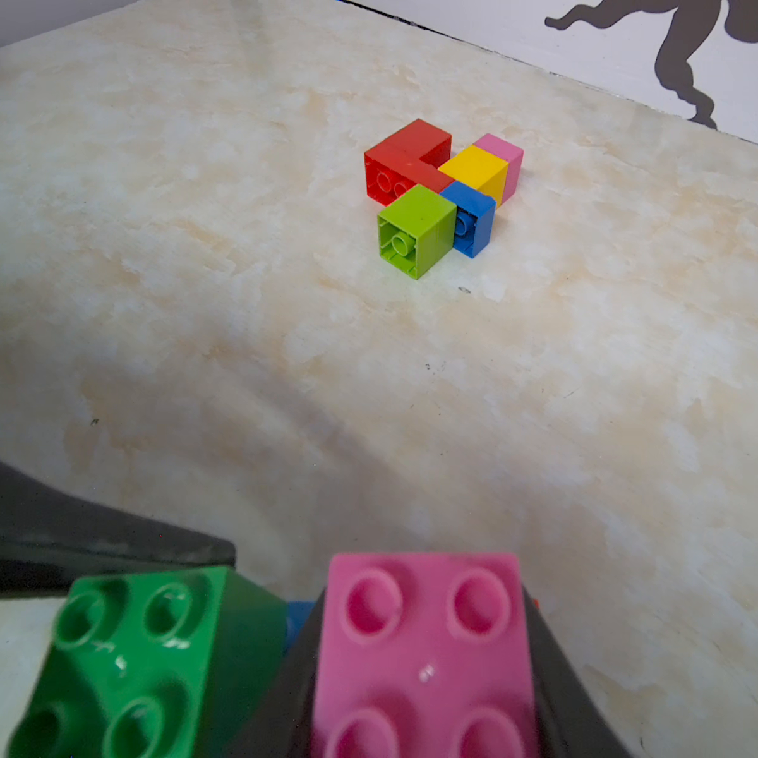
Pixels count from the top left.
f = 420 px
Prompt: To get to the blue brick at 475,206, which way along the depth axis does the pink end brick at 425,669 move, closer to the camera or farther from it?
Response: farther

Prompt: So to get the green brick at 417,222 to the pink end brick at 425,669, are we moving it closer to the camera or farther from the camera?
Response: closer

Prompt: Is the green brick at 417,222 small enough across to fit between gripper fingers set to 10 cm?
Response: yes

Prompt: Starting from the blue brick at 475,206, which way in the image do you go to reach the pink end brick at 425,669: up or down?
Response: down

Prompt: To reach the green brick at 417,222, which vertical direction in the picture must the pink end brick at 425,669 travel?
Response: up

